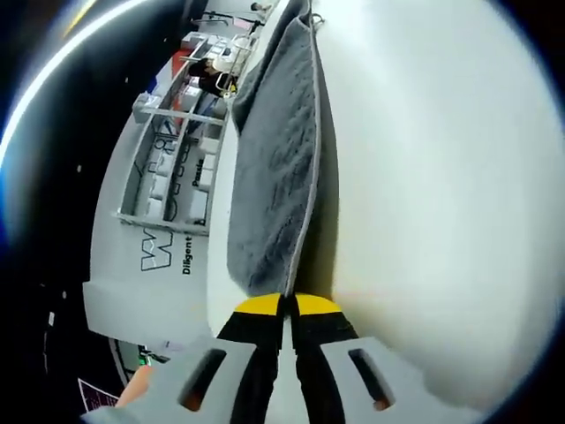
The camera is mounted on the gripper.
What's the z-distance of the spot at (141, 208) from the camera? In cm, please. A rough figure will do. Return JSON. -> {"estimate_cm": 208}
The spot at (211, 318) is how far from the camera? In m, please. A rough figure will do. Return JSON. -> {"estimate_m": 0.71}
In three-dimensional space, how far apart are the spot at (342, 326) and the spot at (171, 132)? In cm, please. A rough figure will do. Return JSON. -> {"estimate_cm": 343}
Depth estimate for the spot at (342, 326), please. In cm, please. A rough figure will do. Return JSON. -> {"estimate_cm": 7}
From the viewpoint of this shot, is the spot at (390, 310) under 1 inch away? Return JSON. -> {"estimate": false}
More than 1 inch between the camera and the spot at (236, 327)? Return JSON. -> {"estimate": true}
